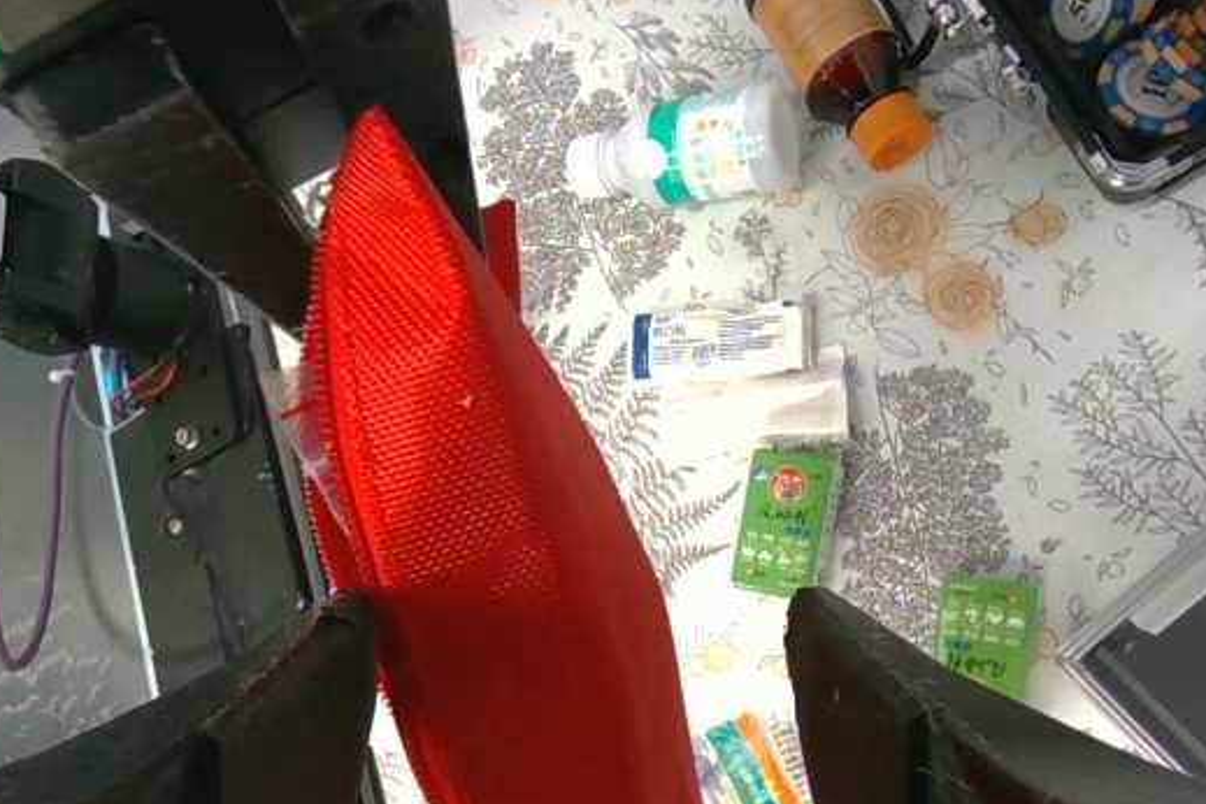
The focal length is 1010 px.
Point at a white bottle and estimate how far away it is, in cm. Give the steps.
Position in the image: (705, 149)
Endpoints: (568, 168), (800, 132)
Size in the image = sqrt((800 - 568)^2 + (168 - 132)^2) = 235 px
Actual size: about 10.6 cm
Depth = focal length * actual size / size in the image = 1010 * 10.6 / 235 = 45.6 cm
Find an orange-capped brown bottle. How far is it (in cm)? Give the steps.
Position in the image: (814, 10)
Endpoints: (797, 80), (889, 25)
Size in the image = sqrt((889 - 797)^2 + (80 - 25)^2) = 107 px
Actual size: about 4.1 cm
Depth = focal length * actual size / size in the image = 1010 * 4.1 / 107 = 38.7 cm
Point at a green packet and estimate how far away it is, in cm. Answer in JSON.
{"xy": [986, 633], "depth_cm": 37.5}
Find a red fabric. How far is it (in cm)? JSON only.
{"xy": [486, 544], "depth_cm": 13.9}
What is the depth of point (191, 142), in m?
0.140
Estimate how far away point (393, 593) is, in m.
0.140
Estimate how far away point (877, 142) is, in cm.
39.8
